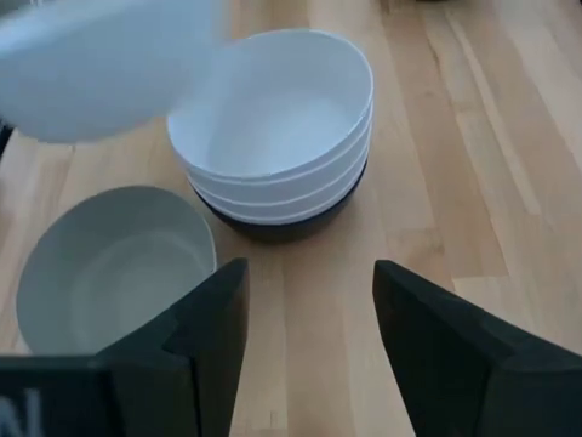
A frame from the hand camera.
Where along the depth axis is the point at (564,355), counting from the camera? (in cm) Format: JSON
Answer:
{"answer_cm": 6.3}
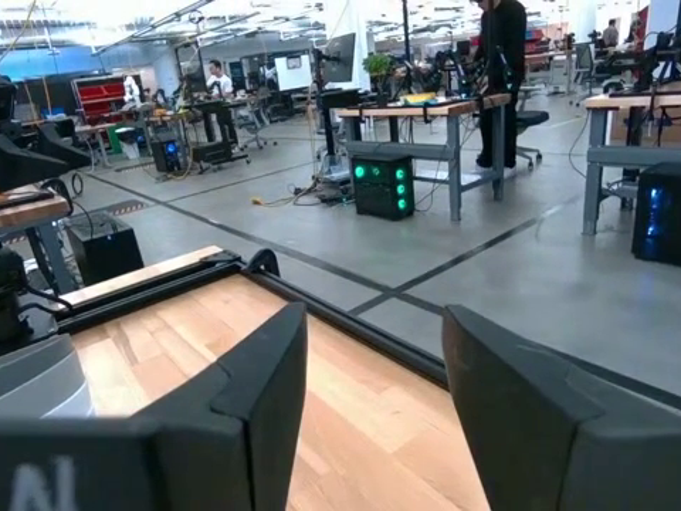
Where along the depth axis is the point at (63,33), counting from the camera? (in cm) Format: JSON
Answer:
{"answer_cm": 495.4}
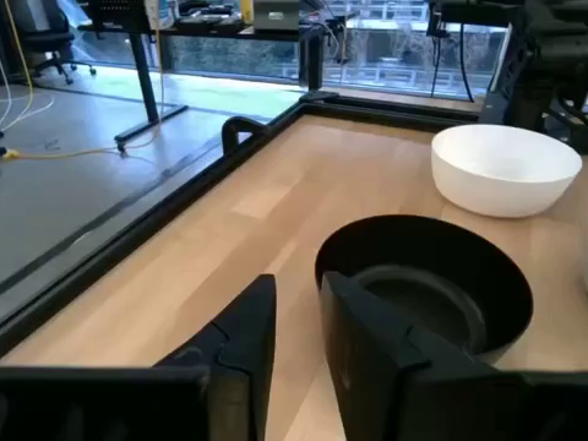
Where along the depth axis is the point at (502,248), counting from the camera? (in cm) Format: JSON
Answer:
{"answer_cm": 42.9}
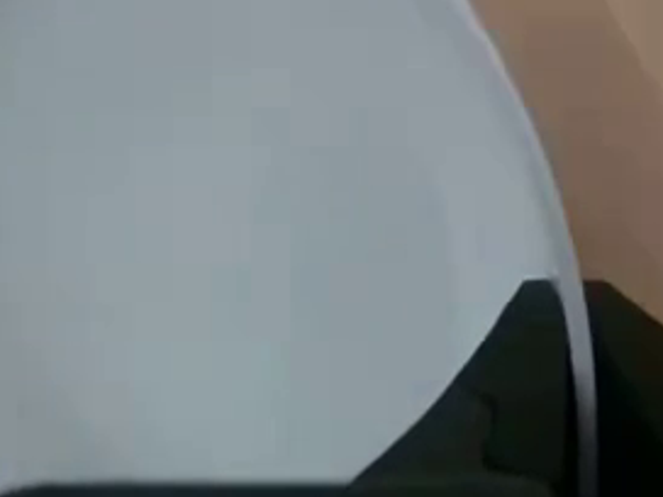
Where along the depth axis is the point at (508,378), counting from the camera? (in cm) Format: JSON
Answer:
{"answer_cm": 7.5}
